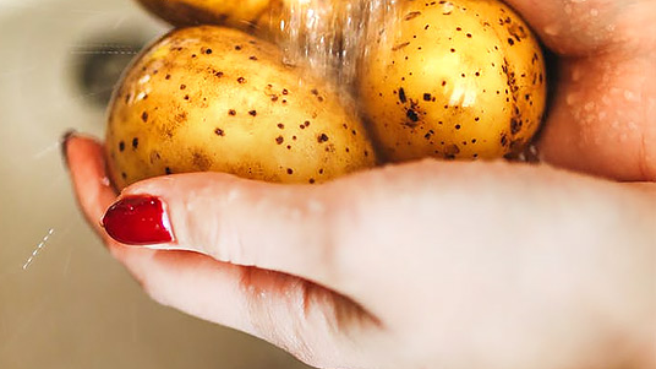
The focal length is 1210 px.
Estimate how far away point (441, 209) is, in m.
0.265
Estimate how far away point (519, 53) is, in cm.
32.7
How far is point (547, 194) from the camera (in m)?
0.271
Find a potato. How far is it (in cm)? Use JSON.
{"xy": [229, 114], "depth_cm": 30.4}
